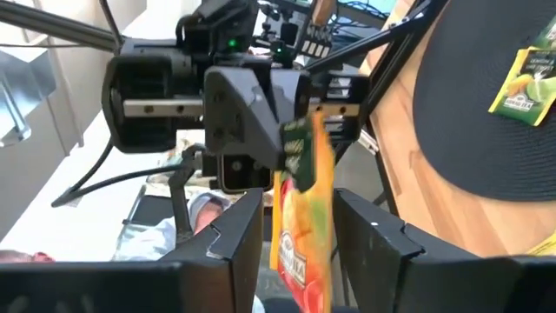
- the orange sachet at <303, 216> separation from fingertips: 5 millimeters
